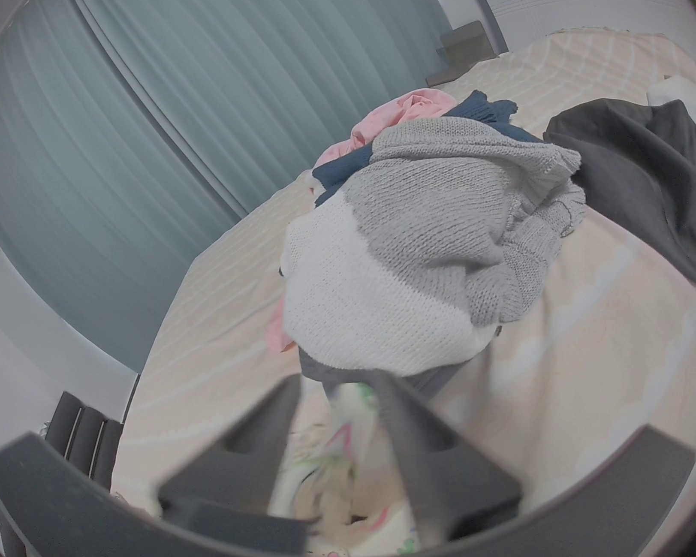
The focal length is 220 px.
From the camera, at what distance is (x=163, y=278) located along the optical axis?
1.119m

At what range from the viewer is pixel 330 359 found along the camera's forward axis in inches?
4.82

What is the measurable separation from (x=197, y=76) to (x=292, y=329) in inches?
49.19

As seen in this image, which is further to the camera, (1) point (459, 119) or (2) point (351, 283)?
(1) point (459, 119)

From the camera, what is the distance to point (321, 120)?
37.69 inches

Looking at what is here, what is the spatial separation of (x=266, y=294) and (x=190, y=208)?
1.045m

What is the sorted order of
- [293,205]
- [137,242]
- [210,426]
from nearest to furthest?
[210,426], [293,205], [137,242]

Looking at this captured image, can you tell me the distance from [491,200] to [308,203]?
42.0 cm

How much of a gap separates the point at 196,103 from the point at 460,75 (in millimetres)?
1351

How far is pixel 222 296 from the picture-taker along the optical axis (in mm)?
409

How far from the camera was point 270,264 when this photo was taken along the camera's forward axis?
0.375 meters

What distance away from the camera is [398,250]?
0.337 ft

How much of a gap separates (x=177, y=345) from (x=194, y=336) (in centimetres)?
8.4

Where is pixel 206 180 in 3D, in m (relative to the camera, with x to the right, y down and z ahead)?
(-0.719, -0.489, 0.930)

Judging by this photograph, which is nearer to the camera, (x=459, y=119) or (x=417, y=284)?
(x=417, y=284)

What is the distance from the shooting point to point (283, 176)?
1.045 metres

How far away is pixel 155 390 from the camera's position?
0.317 m

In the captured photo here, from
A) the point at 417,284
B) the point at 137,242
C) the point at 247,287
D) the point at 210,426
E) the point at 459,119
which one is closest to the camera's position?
the point at 417,284

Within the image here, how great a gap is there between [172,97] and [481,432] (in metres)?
1.377

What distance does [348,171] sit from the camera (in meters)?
0.197

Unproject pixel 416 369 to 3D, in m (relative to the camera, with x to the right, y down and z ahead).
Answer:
(0.036, 0.047, 0.110)

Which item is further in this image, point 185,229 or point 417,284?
point 185,229

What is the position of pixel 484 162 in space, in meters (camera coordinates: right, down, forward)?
(0.094, -0.076, 0.126)
